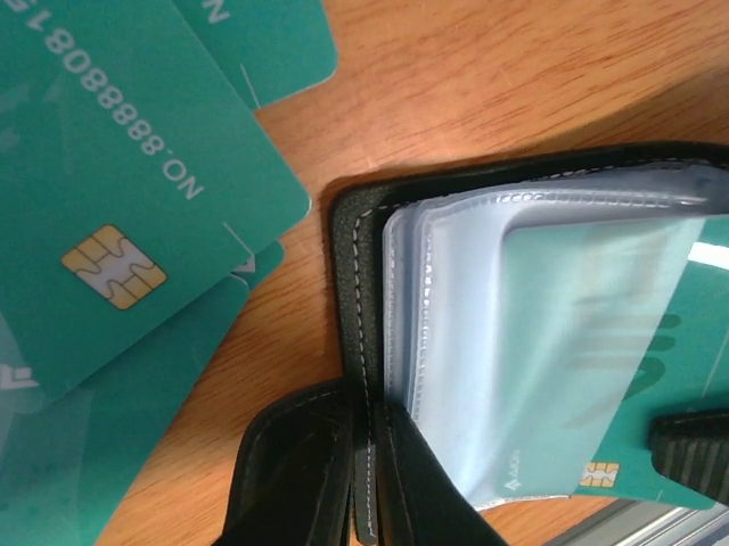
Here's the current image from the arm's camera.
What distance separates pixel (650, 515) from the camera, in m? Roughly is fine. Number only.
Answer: 0.20
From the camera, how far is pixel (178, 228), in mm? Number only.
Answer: 61
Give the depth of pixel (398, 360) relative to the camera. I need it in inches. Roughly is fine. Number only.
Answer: 3
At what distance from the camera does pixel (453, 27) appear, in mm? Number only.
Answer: 65
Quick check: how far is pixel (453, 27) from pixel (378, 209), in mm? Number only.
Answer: 29
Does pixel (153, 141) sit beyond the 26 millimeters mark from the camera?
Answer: Yes.
